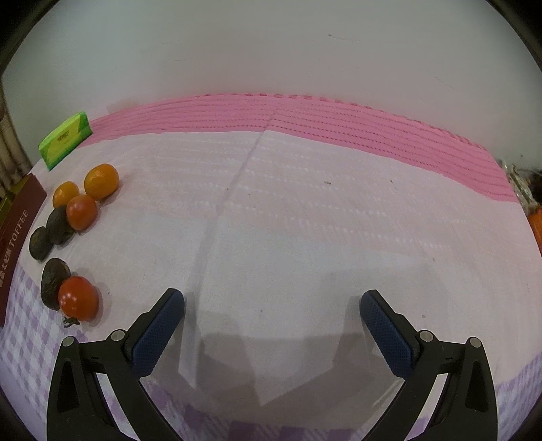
- Which is at a greater distance from the camera, pixel (298, 199) or pixel (342, 96)? Format: JSON
- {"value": "pixel (342, 96)"}
- Estimate how far from the lens pixel (240, 272) is. (in inches) Format: JSON
- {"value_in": 4.8}
- What is the distance between the camera and pixel (224, 253)? (in inches) Format: JSON
- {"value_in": 5.1}
- Estimate the distance between the camera and pixel (200, 113). (in inches) Format: JSON
- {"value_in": 10.3}
- Depth estimate for pixel (110, 142), please. (in inches) Format: JSON
- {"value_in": 9.5}
- What depth would a depth sensor at the camera report for pixel (150, 234)? (in inches) Format: JSON
- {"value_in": 5.4}
- how far pixel (110, 142) from pixel (342, 96)
(in inches) Format: JSON
- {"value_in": 15.3}
- I'm wondering how far pixel (224, 253) is from pixel (150, 234). (in inches) Format: JSON
- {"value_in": 2.4}
